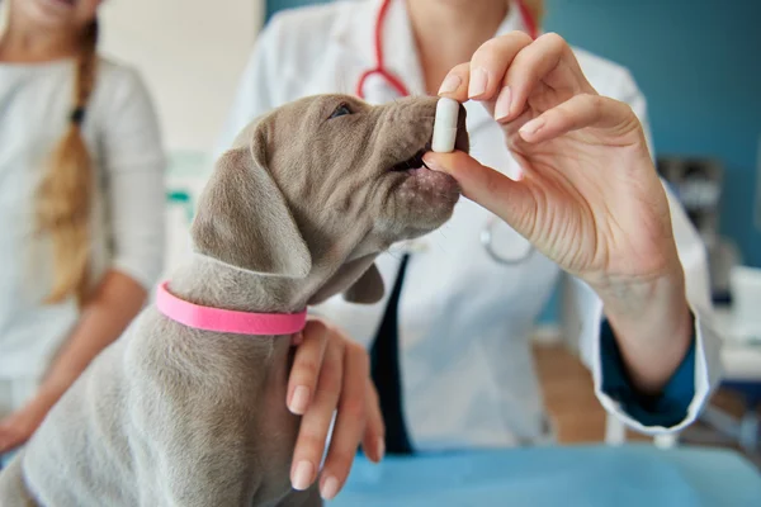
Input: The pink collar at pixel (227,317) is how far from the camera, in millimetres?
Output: Roughly 402mm.
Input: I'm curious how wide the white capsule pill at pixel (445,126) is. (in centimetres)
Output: Roughly 1cm.
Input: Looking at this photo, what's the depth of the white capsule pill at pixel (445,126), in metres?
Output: Roughly 0.38m.
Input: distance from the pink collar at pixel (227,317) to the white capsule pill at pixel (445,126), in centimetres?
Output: Roughly 13cm.
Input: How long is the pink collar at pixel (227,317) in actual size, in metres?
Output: Roughly 0.07m.
